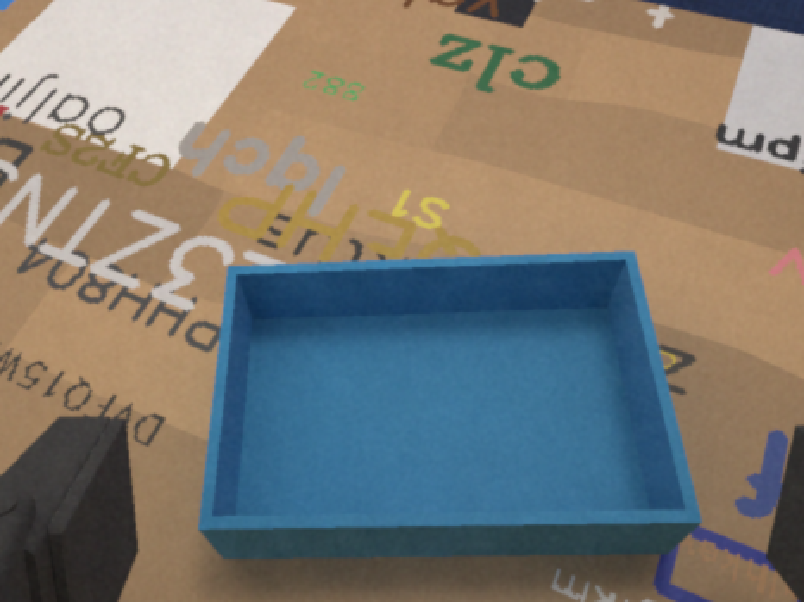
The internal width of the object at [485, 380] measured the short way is 5.1 cm.
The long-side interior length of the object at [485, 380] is 8.0 cm.
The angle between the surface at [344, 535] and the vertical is 1 degree.
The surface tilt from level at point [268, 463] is 0 degrees.
